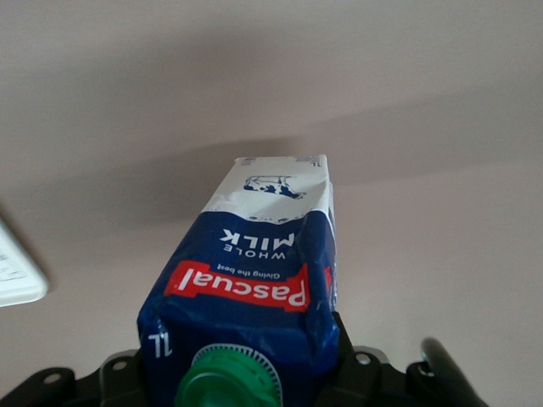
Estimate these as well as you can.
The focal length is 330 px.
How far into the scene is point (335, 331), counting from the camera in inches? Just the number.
4.2
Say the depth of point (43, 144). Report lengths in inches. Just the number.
13.9
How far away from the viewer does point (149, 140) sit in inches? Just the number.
13.8
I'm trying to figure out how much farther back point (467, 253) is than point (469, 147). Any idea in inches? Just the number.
3.1
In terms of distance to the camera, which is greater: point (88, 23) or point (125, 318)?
point (125, 318)
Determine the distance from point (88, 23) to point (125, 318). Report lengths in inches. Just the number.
15.8
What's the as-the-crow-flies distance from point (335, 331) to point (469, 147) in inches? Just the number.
12.9
